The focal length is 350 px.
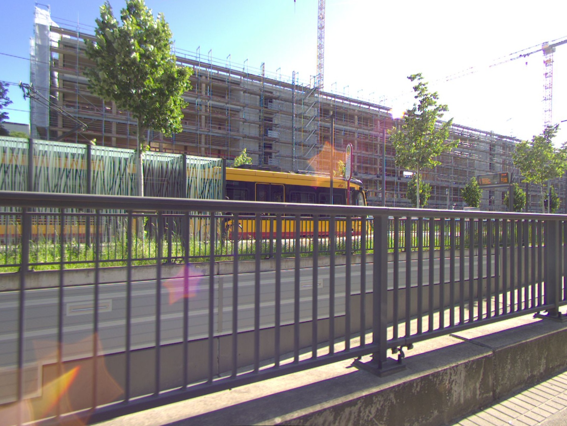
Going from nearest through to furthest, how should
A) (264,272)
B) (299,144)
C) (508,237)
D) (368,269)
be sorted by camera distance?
1. (508,237)
2. (264,272)
3. (368,269)
4. (299,144)

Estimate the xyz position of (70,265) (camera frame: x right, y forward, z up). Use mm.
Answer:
(-3985, 6396, -947)

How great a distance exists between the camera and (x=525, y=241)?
3318mm

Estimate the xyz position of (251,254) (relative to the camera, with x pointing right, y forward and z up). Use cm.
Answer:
(-80, 862, -99)

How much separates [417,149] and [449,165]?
69138 mm

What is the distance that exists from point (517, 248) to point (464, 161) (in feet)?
274

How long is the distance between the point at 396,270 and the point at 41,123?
38709mm

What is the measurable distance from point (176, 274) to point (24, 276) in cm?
258

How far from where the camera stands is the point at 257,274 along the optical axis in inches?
320

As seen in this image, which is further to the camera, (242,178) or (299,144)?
(299,144)

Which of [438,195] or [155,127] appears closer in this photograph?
[155,127]

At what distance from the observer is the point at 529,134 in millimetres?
18626

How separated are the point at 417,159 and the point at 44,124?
3745cm

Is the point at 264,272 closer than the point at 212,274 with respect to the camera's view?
No

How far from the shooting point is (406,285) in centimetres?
1091

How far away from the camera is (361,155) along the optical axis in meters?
63.1

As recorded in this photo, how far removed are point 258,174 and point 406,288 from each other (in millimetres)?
7741

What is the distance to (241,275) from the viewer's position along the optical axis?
25.9 ft

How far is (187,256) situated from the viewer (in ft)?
25.7

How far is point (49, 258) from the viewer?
21.2 ft

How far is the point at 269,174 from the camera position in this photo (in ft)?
51.7

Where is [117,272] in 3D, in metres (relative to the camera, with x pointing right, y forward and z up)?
(-3.17, 6.55, -1.09)

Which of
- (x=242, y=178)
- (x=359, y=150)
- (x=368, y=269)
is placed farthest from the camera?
(x=359, y=150)
